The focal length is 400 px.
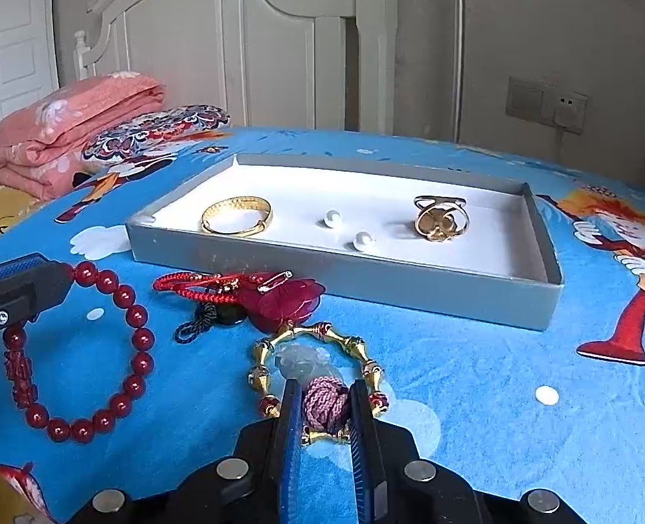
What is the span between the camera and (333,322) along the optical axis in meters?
0.221

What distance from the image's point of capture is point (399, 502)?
6.5 cm

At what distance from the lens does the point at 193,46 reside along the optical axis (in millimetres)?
1105

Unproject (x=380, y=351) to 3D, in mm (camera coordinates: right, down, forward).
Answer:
(30, 46, 201)

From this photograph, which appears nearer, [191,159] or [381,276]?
[381,276]

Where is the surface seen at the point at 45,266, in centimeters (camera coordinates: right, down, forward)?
(-11.3, -0.1, 13.4)

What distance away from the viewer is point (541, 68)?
0.683 metres

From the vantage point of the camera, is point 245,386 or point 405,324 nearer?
point 245,386

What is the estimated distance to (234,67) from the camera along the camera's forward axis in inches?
41.67

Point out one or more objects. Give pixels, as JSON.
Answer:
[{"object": "gold bamboo bangle", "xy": [371, 371]}]

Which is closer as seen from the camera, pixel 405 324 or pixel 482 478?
pixel 482 478

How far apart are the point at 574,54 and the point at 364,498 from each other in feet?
2.955

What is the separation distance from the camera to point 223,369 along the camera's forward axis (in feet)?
0.631

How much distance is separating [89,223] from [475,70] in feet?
2.635

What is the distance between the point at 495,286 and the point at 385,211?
0.151m

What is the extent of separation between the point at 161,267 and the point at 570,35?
85.7 centimetres

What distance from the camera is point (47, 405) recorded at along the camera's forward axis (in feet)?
0.544

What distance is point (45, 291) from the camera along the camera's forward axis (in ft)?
0.441
